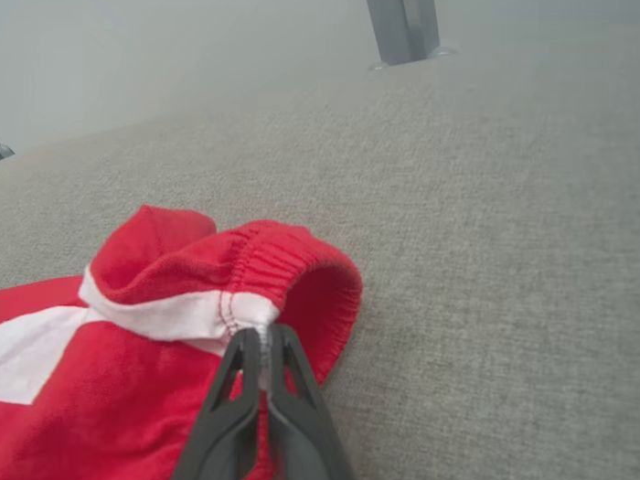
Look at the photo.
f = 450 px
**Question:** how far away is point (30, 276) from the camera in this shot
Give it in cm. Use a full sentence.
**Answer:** Seen from the camera, point (30, 276) lies at a depth of 25.8 centimeters.

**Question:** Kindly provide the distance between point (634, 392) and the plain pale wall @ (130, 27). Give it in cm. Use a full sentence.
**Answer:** A straight line from point (634, 392) to the plain pale wall @ (130, 27) would be 78.4 centimeters long.

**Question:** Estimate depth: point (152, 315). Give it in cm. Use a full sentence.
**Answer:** The range from the camera to point (152, 315) is 11.7 centimeters.

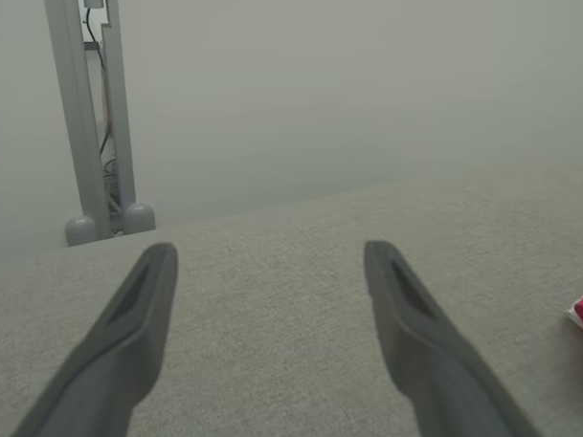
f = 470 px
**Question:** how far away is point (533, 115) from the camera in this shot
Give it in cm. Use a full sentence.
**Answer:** Seen from the camera, point (533, 115) lies at a depth of 90.1 centimeters.

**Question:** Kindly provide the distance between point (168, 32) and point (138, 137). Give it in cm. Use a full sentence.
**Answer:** A straight line from point (168, 32) to point (138, 137) would be 13.8 centimeters long.

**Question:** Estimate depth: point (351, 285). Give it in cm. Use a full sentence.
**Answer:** The range from the camera to point (351, 285) is 30.2 centimeters.

